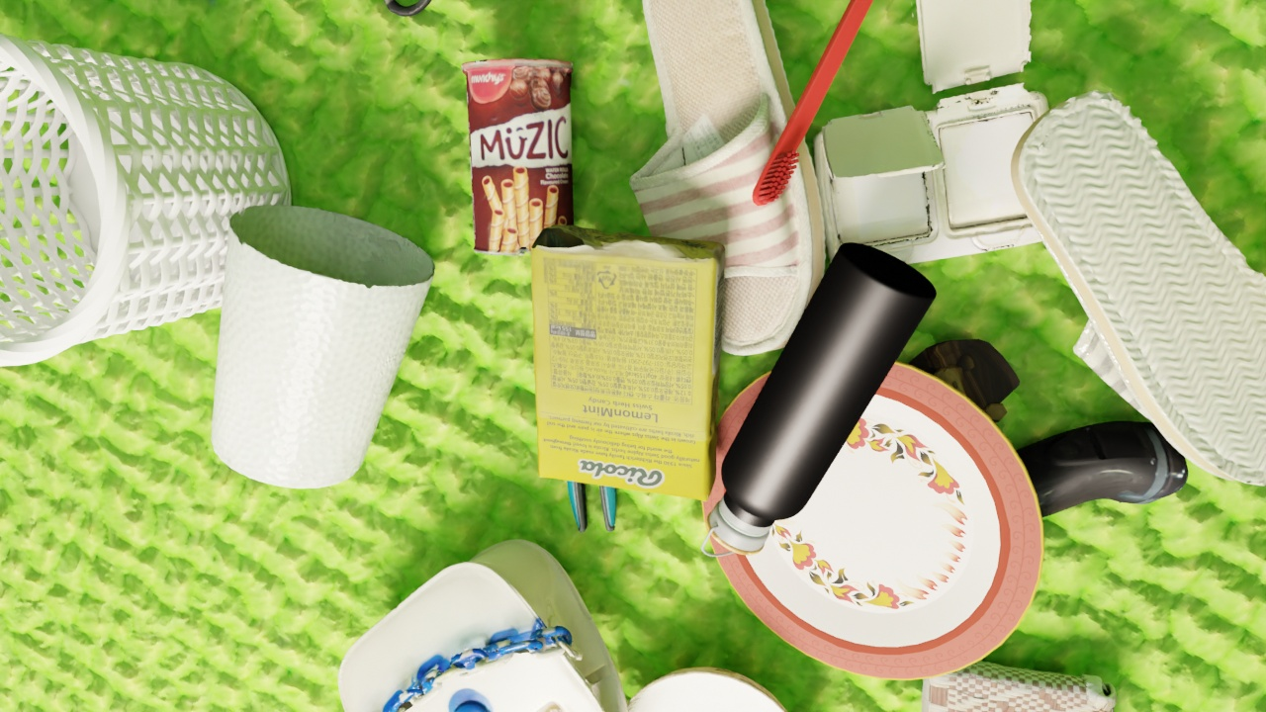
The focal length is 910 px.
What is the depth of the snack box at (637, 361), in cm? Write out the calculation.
Opposite edges: (629, 234), (629, 490)
True size ≈ 16.7 cm
Size in pixels = 490 - 234 = 256 px
Distance from the camera = focal length · true size / size in pixels = 910 · 16.7 / 256 = 59.4 cm
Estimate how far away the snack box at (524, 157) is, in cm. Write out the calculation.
Opposite edges: (517, 59), (518, 253)
True size ≈ 12.8 cm
Size in pixels = √((518 - 517)² + (253 - 59)²) = 194 px
Distance from the camera = focal length · true size / size in pixels = 910 · 12.8 / 194 = 60.0 cm
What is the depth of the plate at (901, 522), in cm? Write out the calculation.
Opposite edges: (996, 425), (791, 645)
True size ≈ 20.3 cm
Size in pixels = √((996 - 791)² + (645 - 425)²) = 301 px
Distance from the camera = focal length · true size / size in pixels = 910 · 20.3 / 301 = 61.4 cm
